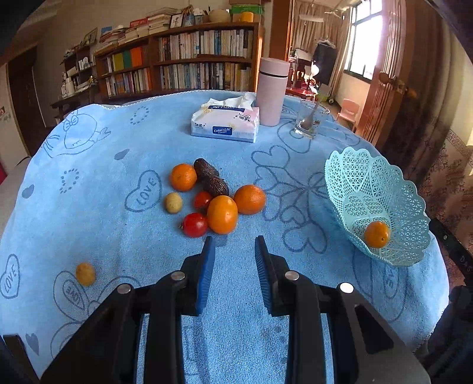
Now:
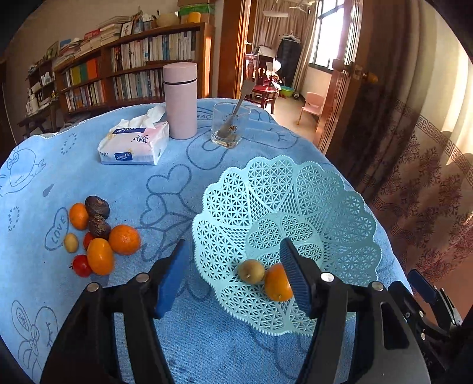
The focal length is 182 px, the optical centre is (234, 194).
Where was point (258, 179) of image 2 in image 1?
[347, 164]
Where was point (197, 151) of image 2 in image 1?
[287, 137]
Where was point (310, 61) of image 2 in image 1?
[345, 68]
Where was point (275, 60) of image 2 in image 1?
[313, 65]
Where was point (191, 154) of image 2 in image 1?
[283, 138]
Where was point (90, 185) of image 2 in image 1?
[184, 152]
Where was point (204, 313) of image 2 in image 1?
[324, 264]
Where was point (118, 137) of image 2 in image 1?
[216, 112]
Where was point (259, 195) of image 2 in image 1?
[348, 177]
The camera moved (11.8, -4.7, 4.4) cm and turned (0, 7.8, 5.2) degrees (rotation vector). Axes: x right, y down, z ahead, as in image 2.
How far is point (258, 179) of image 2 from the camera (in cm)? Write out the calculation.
Same point in image 1: (347, 164)
Lens distortion: too large to triangulate
Depth by eye: about 24.3 cm
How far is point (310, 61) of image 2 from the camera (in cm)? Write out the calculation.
Same point in image 1: (345, 68)
Lens distortion: too large to triangulate
Depth by eye: about 305.6 cm
